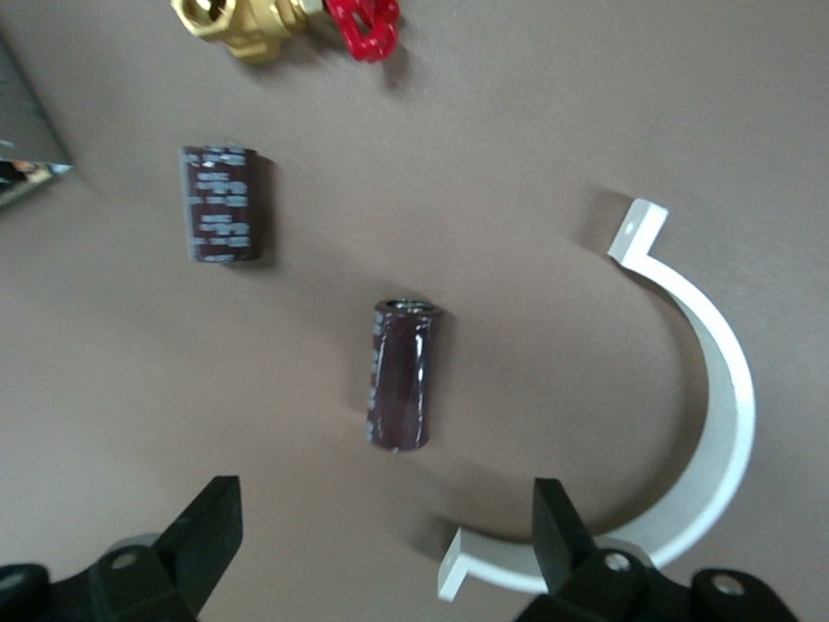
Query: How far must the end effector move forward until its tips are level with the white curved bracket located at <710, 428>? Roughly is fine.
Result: 6 centimetres.
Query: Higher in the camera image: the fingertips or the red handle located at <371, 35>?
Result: In the camera image, the red handle located at <371, 35> appears higher than the fingertips.
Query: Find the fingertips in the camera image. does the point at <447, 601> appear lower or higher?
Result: In the camera image, the point at <447, 601> appears lower than the fingertips.
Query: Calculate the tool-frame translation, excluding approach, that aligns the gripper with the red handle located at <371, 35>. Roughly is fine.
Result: Left 1 centimetre / up 16 centimetres.
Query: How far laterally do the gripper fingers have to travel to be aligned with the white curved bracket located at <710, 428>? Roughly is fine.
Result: Right 14 centimetres.
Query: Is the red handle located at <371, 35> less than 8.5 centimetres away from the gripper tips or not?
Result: No.
